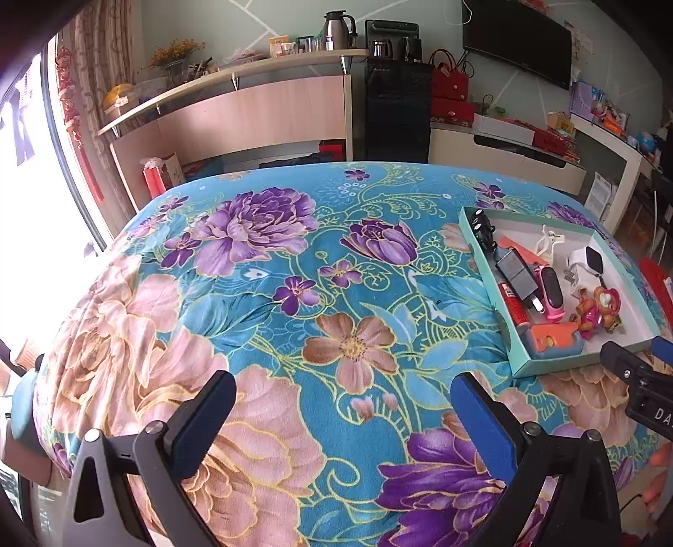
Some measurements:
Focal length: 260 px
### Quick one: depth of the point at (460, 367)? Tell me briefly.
Roughly 18.9 cm.

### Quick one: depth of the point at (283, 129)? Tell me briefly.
Roughly 123.1 cm.

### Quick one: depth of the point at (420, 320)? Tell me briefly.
Roughly 22.2 cm.

